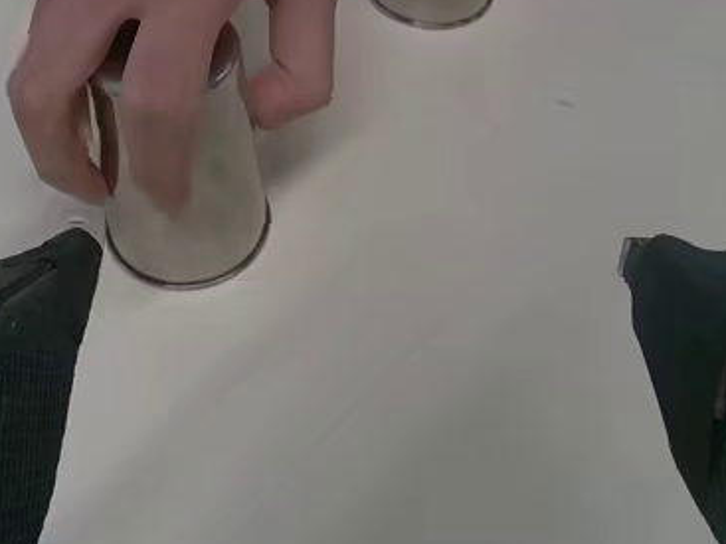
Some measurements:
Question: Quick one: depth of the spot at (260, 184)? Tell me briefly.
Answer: Maybe 0.249 metres.

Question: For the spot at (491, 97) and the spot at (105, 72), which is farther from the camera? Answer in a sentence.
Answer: The spot at (491, 97) sits farther back.

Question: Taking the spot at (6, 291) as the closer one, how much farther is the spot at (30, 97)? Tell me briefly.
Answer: Close to 0.113 metres.

